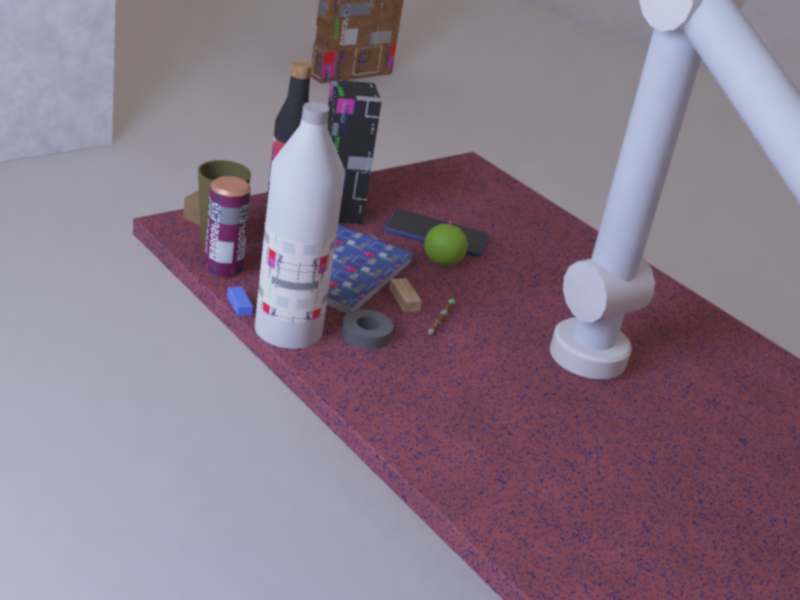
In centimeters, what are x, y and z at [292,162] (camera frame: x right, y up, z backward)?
(-12.5, 16.0, -130.8)

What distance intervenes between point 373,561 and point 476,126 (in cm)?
215.3

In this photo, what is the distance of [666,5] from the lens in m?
1.238

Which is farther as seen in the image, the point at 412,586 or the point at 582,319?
the point at 412,586

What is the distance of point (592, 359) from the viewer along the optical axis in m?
1.456

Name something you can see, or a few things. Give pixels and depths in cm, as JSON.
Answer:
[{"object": "pen", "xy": [441, 317], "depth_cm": 153.1}, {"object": "phone", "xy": [422, 225], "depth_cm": 175.1}]

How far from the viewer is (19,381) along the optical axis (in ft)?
7.660

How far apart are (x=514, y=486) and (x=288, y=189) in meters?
0.430

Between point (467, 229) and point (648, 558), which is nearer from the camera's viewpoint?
point (648, 558)

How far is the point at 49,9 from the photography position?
2.992 m

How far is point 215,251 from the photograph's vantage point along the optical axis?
1520 millimetres

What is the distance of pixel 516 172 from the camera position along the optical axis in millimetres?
3617

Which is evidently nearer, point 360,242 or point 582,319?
point 582,319

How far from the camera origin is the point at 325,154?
51.62 inches

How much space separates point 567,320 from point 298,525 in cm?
81.7

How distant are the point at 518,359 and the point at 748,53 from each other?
50.4 centimetres

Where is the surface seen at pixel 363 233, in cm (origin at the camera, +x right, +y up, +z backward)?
(-5.6, 10.2, -171.6)

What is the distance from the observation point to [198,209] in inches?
64.94
